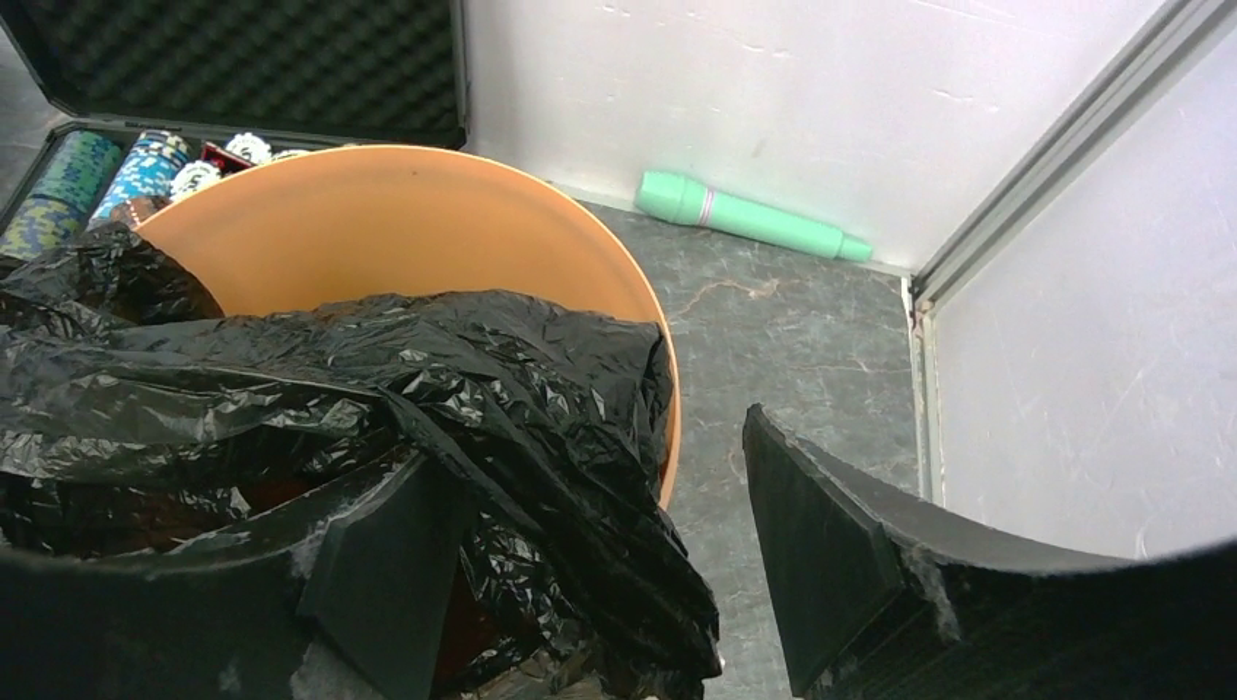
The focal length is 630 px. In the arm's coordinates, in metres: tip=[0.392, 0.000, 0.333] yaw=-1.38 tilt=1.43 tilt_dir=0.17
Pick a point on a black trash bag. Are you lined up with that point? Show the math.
Black trash bag: at (174, 404)
Where the gripper would land if it went straight down: (608, 422)
Error right in the picture ≈ -0.090 m
Error up in the picture ≈ -0.007 m (as if seen from straight overhead; perspective puts the point's pixel above the landing spot)
Picture right, in the arm's axes = (cos(yaw), sin(yaw)) = (cos(-1.38), sin(-1.38)) = (0.190, -0.982)
Picture up, in the arm's axes = (-sin(yaw), cos(yaw)) = (0.982, 0.190)
Move = error right × picture right + error up × picture up = -0.090 × (0.190, -0.982) + (-0.007) × (0.982, 0.190) = (-0.024, 0.087) m
New position = tip + move = (0.392, 0.000) + (-0.024, 0.087) = (0.368, 0.087) m
Length of the move = √((-0.024)² + 0.087²) = 0.090 m
Lined up (within 0.02 m)? 0.090 ≥ 0.02, so no
